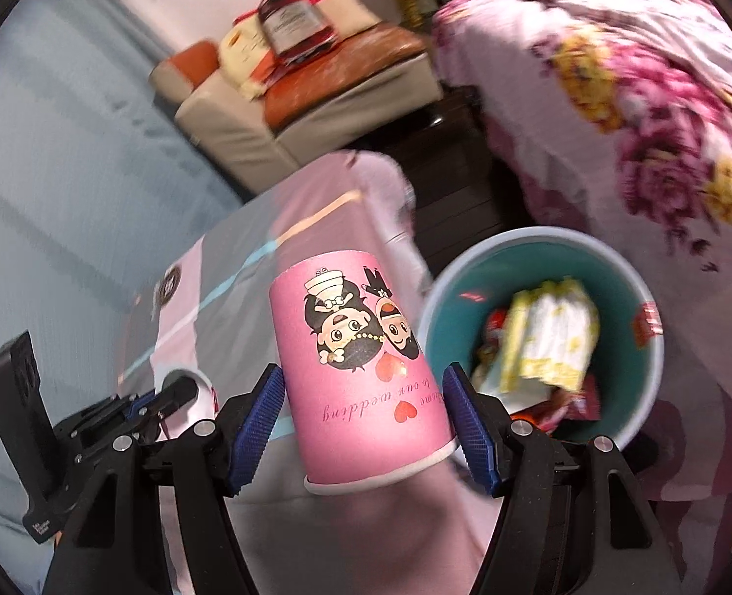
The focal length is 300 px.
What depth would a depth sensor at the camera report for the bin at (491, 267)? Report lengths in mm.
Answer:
The bin at (491, 267) sits about 298mm away.
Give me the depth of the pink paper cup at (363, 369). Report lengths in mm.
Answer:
About 94mm from the camera.
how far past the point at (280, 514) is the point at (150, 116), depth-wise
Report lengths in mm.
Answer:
Approximately 511mm.
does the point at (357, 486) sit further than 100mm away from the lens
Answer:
No
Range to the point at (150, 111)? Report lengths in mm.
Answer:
Its depth is about 713mm.
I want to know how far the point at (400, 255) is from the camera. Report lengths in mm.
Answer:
Its depth is about 394mm.
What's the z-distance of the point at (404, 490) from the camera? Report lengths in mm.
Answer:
I'd say 173mm.
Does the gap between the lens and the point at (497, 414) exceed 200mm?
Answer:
No
